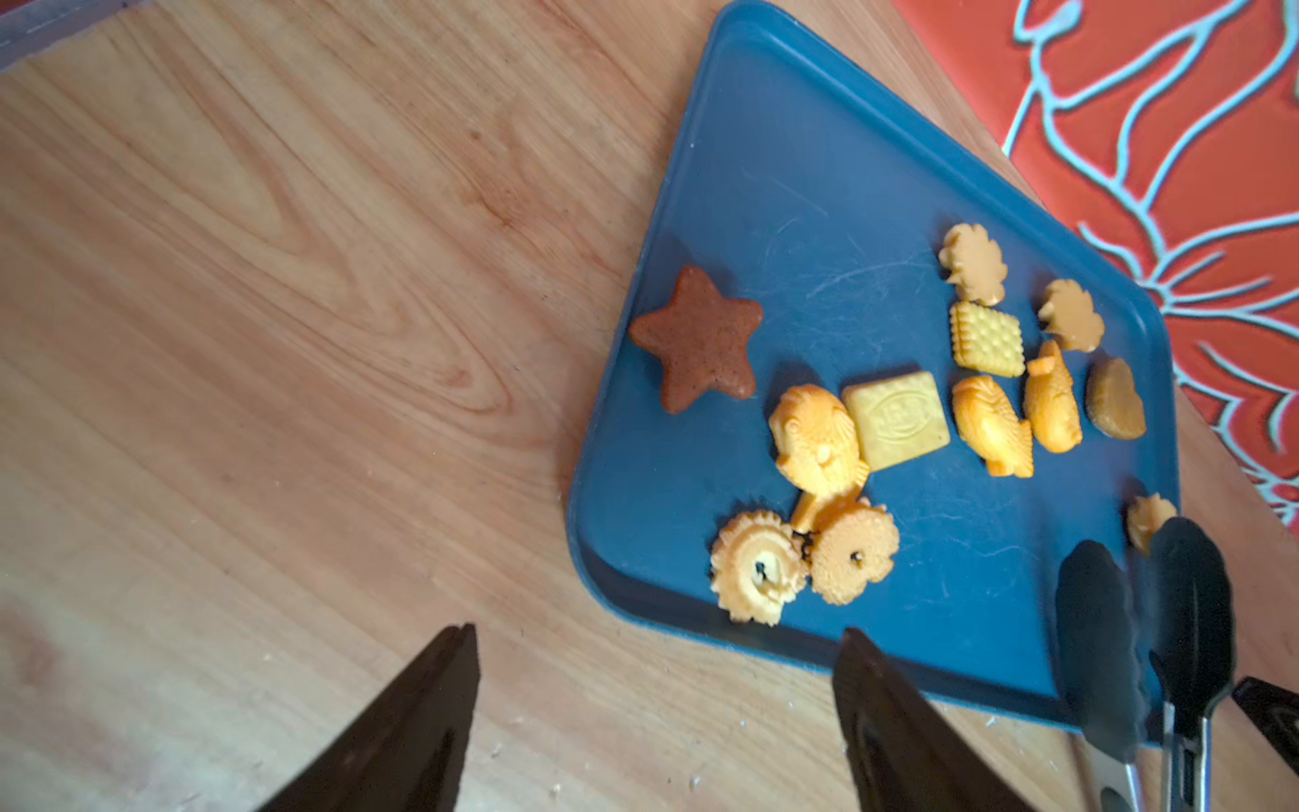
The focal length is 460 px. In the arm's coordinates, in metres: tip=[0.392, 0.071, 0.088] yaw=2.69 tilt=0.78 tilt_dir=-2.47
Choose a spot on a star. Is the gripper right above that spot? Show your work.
Star: at (695, 336)
Going straight down, the gripper lands at: (587, 597)
Gap right in the image ≈ 0.034 m
Gap up in the image ≈ 0.083 m
Image right, in the arm's axes = (cos(yaw), sin(yaw)) = (cos(2.69), sin(2.69)) = (-0.900, 0.436)
Image up, in the arm's axes = (-sin(yaw), cos(yaw)) = (-0.436, -0.900)
Move = gap right * image right + gap up * image up = 0.034 * (-0.900, 0.436) + 0.083 * (-0.436, -0.900) = (-0.067, -0.060) m
New position = tip + move = (0.392, 0.071) + (-0.067, -0.060) = (0.325, 0.011) m
Distance to move = sqrt((-0.067)^2 + (-0.060)^2) = 0.090 m
Lined up (within 0.02 m)? 0.090 >= 0.02, so no
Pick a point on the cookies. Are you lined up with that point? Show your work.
Cookies: at (898, 421)
Going straight down, the gripper lands at: (587, 597)
Gap right in the image ≈ 0.140 m
Gap up in the image ≈ 0.061 m
Image right, in the arm's axes = (cos(yaw), sin(yaw)) = (cos(2.69), sin(2.69)) = (-0.900, 0.436)
Image up, in the arm's axes = (-sin(yaw), cos(yaw)) = (-0.436, -0.900)
Move = gap right * image right + gap up * image up = 0.140 * (-0.900, 0.436) + 0.061 * (-0.436, -0.900) = (-0.153, 0.006) m
New position = tip + move = (0.392, 0.071) + (-0.153, 0.006) = (0.239, 0.077) m
Distance to move = sqrt((-0.153)^2 + 0.006^2) = 0.153 m
Lined up (within 0.02 m)? 0.153 >= 0.02, so no
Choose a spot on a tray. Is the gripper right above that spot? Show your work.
Tray: at (810, 177)
Going straight down, the gripper lands at: (587, 597)
Gap right in the image ≈ 0.109 m
Gap up in the image ≈ 0.176 m
Image right, in the arm's axes = (cos(yaw), sin(yaw)) = (cos(2.69), sin(2.69)) = (-0.900, 0.436)
Image up, in the arm's axes = (-sin(yaw), cos(yaw)) = (-0.436, -0.900)
Move = gap right * image right + gap up * image up = 0.109 * (-0.900, 0.436) + 0.176 * (-0.436, -0.900) = (-0.175, -0.111) m
New position = tip + move = (0.392, 0.071) + (-0.175, -0.111) = (0.217, -0.040) m
Distance to move = sqrt((-0.175)^2 + (-0.111)^2) = 0.207 m
Lined up (within 0.02 m)? 0.207 >= 0.02, so no
